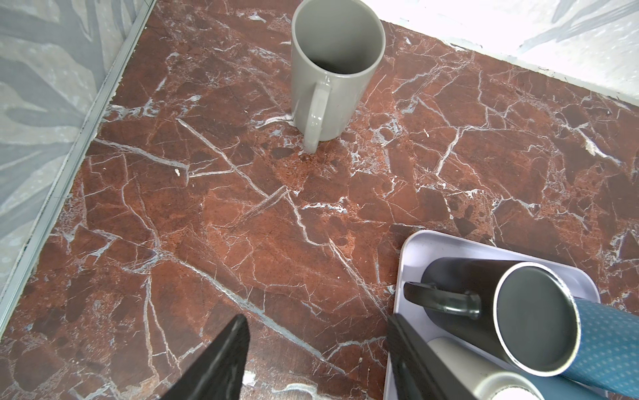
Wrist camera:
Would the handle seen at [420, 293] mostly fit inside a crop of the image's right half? yes
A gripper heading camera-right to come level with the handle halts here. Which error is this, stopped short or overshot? stopped short
